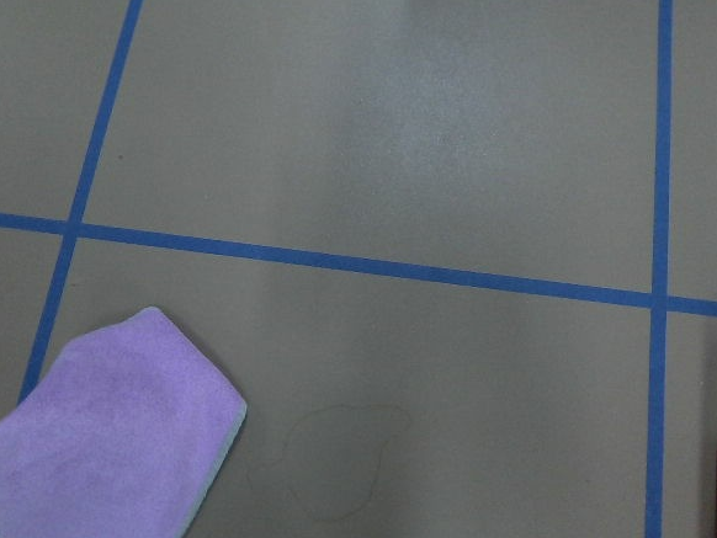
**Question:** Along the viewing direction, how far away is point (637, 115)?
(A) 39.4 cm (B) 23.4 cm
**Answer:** (A) 39.4 cm

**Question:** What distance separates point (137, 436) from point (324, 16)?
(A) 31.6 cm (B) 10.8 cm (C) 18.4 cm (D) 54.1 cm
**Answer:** (A) 31.6 cm

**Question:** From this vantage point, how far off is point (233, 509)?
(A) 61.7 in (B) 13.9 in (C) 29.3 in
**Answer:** (B) 13.9 in

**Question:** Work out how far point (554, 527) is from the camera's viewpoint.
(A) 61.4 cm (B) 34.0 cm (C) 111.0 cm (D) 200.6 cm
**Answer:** (B) 34.0 cm

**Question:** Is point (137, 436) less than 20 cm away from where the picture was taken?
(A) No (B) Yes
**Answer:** (A) No

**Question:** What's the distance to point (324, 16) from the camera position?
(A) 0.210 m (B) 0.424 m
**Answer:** (B) 0.424 m

